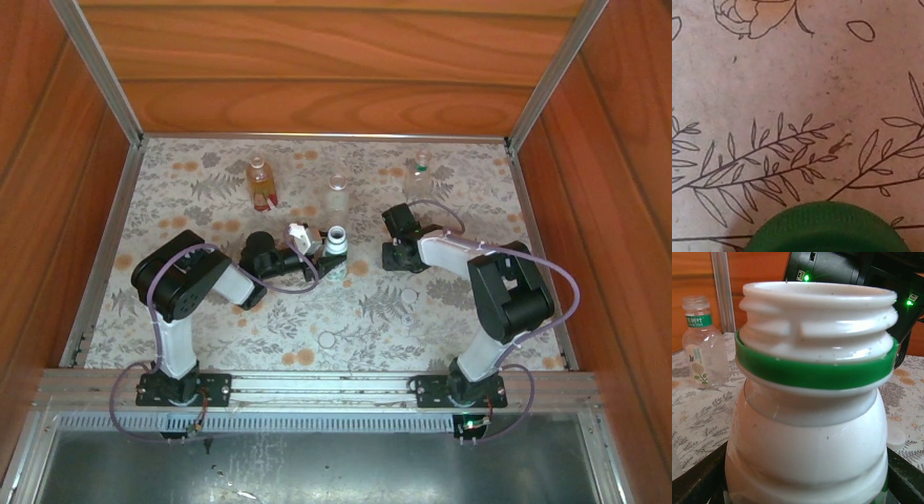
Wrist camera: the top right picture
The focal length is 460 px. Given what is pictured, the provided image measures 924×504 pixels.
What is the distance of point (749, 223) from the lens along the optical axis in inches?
3.80

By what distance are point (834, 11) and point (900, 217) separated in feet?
0.146

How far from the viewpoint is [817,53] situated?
9.2 cm

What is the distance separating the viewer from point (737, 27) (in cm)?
9.2

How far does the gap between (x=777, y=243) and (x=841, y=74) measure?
3.5 centimetres

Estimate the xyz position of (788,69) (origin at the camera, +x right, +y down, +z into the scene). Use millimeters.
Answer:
(-2, -12, 93)

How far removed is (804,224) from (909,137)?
28mm

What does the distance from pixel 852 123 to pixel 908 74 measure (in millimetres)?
15

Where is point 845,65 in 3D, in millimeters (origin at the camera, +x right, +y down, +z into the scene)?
(10, -12, 92)

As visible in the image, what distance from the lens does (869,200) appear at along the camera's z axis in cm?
9.5

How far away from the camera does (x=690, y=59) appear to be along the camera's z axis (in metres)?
0.093

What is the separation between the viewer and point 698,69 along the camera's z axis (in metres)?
0.093

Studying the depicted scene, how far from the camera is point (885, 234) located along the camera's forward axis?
0.293ft

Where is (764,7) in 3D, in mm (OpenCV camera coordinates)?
(-7, -24, 92)

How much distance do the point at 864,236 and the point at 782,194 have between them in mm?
20

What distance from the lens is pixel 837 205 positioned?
9.4cm

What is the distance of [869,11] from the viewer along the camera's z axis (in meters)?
0.091

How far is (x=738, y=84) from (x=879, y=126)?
0.030 m
